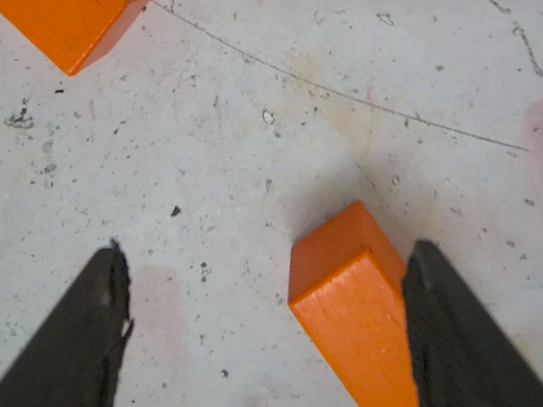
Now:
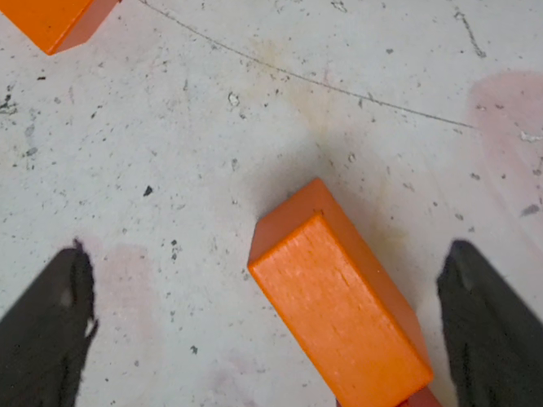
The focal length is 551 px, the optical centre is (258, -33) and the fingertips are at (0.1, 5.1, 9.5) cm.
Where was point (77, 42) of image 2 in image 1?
[98, 56]
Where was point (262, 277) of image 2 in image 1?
[303, 314]
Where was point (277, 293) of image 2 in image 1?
[321, 331]
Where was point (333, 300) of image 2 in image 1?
[381, 341]
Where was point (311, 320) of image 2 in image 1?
[357, 360]
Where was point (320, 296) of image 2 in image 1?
[368, 337]
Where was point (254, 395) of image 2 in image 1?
out of view
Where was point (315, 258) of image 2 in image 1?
[362, 297]
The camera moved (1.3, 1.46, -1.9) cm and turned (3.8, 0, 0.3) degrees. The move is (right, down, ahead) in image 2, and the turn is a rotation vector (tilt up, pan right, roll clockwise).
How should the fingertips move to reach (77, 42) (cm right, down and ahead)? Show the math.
In image 1: (98, 56)
Lens distortion: small
With the camera's turn undone = (98, 56) rotated by (-3.8, 0, -0.3) degrees = (96, 95)
Parallax in y = 95 - 42 = 53 px
Pixels from centre = 95 - (-33) = 128 px
Depth = (focal length · move down - pixels from centre · move ahead) / parallax = (551 · 1.46 - 128 · (-1.9)) / 53 = (804.46 - (-243.2)) / 53 = 1047.66 / 53 = 19.8 cm
Right of the camera ≈ -6.5 cm
Down from the camera ≈ 2.5 cm
From the fingertips = (right, down, depth) - fingertips = (-6.5, 2.5, 19.8) - (0.1, 5.1, 9.5) = (-6.6, -2.6, 10.3) cm
If I closed now, would that point be between the fingertips? no
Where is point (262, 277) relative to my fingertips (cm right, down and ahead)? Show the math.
In image 1: (303, 314)
Lens distortion: small
With the camera's turn undone = (303, 314) rotated by (-3.8, 0, -0.3) degrees = (307, 367)
Parallax in y = 367 - 277 = 90 px
Pixels from centre = 367 - (-33) = 400 px
Depth = (focal length · move down - pixels from centre · move ahead) / parallax = (551 · 1.46 - 400 · (-1.9)) / 90 = (804.46 - (-760)) / 90 = 1564.46 / 90 = 17.4 cm
Right of the camera ≈ 0.1 cm
Down from the camera ≈ 9.2 cm
From the fingertips = (right, down, depth) - fingertips = (0.1, 9.2, 17.4) - (0.1, 5.1, 9.5) = (0.0, 4.1, 7.9) cm
If I closed now, would that point be between the fingertips? no
